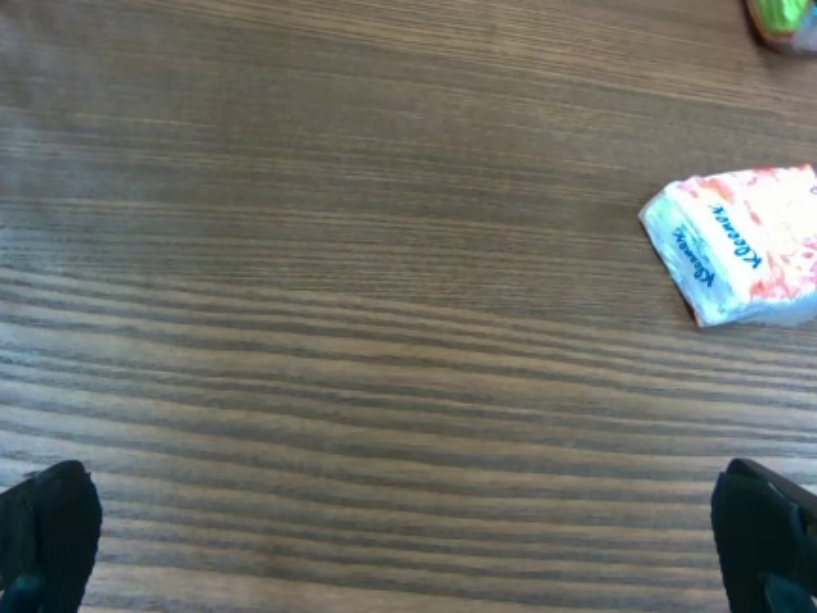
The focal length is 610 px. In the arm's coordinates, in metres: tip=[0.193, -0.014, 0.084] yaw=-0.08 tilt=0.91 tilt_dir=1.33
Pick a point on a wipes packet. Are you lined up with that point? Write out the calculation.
Wipes packet: at (761, 249)
Spot straight below the gripper: (343, 525)
Error right in the picture ≈ 0.145 m
Error up in the picture ≈ 0.094 m
Picture right, in the arm's axes = (cos(yaw), sin(yaw)) = (cos(-0.08), sin(-0.08)) = (0.997, -0.080)
Picture up, in the arm's axes = (-sin(yaw), cos(yaw)) = (0.080, 0.997)
Move = error right * picture right + error up * picture up = 0.145 * (0.997, -0.080) + 0.094 * (0.080, 0.997) = (0.152, 0.082) m
New position = tip + move = (0.193, -0.014) + (0.152, 0.082) = (0.345, 0.068) m
Length of the move = sqrt(0.152^2 + 0.082^2) = 0.173 m
Lined up (within 0.02 m)? 0.173 >= 0.02, so no
